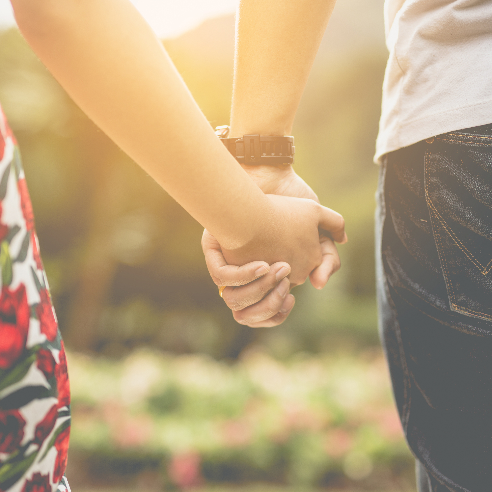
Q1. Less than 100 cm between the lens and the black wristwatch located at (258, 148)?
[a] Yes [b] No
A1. [a]

